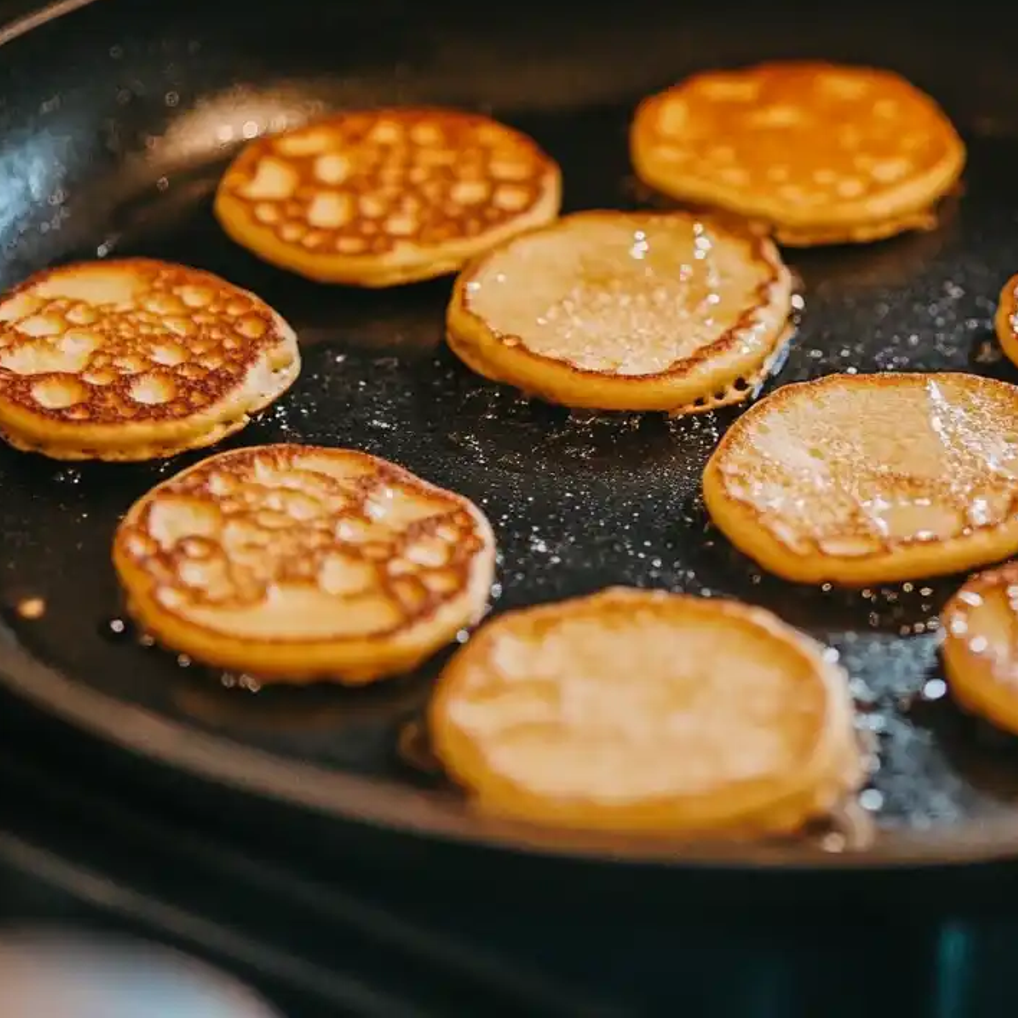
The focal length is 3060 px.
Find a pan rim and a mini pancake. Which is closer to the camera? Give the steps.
Pan rim: at (618, 849), depth ≈ 46.0 cm
Mini pancake: at (646, 716), depth ≈ 52.7 cm
Comparison: 46.0 < 52.7
Answer: pan rim
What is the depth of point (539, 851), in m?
0.458
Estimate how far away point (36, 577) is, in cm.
57.4
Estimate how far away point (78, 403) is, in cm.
60.2
